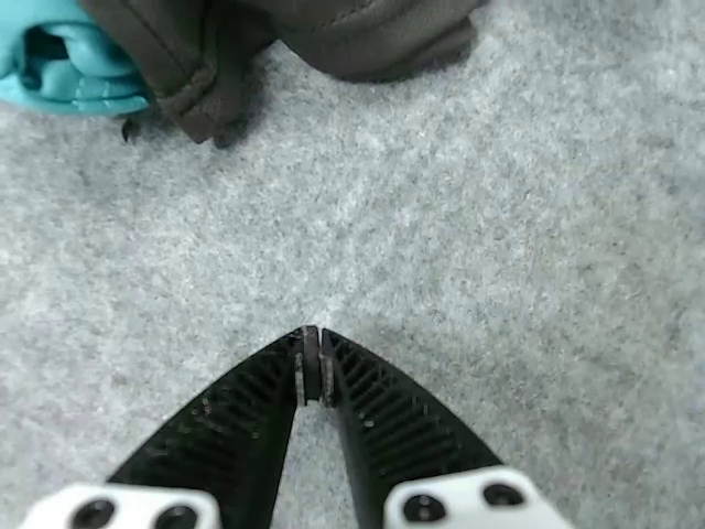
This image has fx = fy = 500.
<question>What is the depth value of point (524, 435)?</question>
<answer>About 15.9 cm</answer>
<question>How far off is point (530, 454) from whoever took this picture?</question>
<answer>About 15.9 cm</answer>
<question>Find the depth of point (603, 315).</question>
<answer>About 16.0 cm</answer>
<question>Say how far point (524, 435) is from point (457, 432).</question>
<answer>About 8.0 cm</answer>
<question>As seen in the photo, which lies farther from the camera: point (46, 299) or point (457, 432)?</question>
<answer>Point (46, 299)</answer>
<question>In this picture, how far from the camera is point (243, 343)?</question>
<answer>About 16.8 cm</answer>
